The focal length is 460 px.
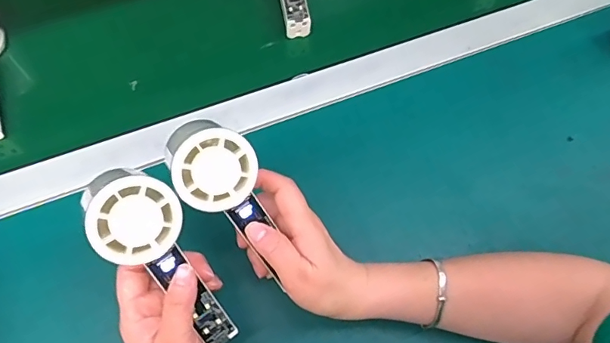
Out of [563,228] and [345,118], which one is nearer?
[345,118]

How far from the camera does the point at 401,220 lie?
0.456m

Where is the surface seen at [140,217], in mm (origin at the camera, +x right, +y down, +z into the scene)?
(-105, 29, 300)

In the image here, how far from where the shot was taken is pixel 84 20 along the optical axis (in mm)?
568

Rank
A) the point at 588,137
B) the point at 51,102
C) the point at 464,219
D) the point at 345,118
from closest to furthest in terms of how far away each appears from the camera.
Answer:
the point at 464,219, the point at 345,118, the point at 51,102, the point at 588,137

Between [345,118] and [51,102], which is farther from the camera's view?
[51,102]

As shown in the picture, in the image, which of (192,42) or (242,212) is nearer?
(242,212)

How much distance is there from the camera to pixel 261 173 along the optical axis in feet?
1.179

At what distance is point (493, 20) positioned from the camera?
1.704 feet

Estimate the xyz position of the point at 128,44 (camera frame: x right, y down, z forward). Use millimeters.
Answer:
(-220, -159, 589)

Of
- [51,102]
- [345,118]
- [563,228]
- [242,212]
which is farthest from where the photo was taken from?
[563,228]

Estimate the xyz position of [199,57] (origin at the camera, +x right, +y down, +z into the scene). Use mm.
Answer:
(-134, -147, 600)

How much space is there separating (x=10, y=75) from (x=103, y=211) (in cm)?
32.8

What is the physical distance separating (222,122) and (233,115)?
0.043 feet

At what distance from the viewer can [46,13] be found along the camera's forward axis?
0.552 meters

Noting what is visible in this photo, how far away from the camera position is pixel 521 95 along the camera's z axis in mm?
559

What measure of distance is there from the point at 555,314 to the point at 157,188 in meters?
0.322

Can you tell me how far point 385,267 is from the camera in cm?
38.0

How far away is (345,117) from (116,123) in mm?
301

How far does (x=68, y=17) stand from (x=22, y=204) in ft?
0.810

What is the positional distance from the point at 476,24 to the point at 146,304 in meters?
0.445

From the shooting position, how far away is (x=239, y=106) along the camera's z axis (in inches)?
19.12

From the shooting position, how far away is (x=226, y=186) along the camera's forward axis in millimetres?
321
